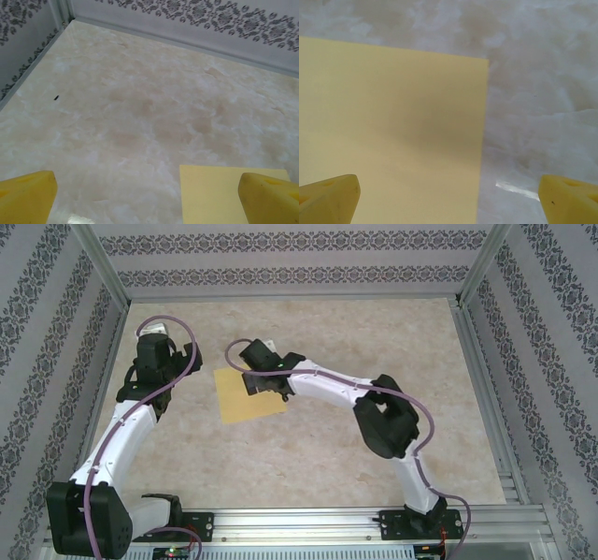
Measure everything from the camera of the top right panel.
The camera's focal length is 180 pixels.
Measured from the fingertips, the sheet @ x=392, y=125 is 93 millimetres away.
